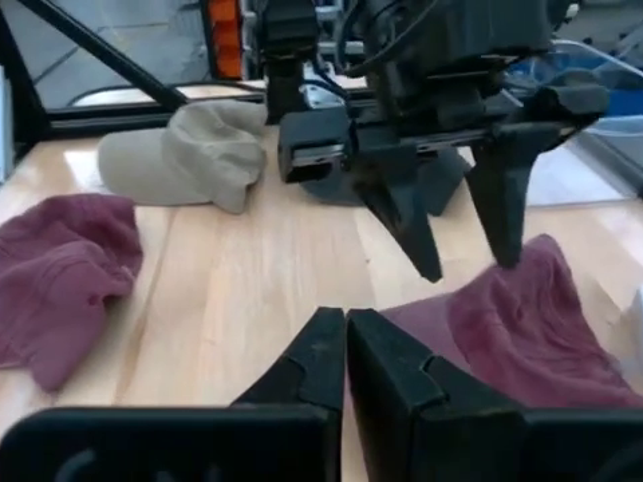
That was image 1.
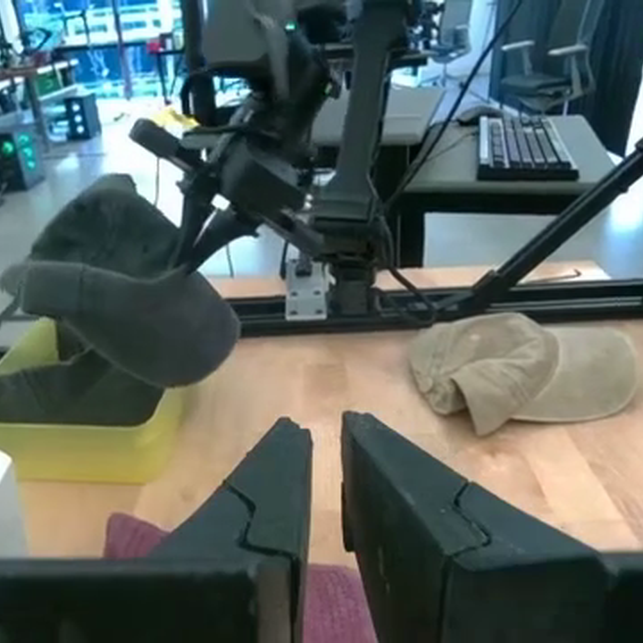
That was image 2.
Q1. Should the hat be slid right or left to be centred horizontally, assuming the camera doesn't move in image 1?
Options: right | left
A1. right

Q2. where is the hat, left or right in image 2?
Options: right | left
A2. right

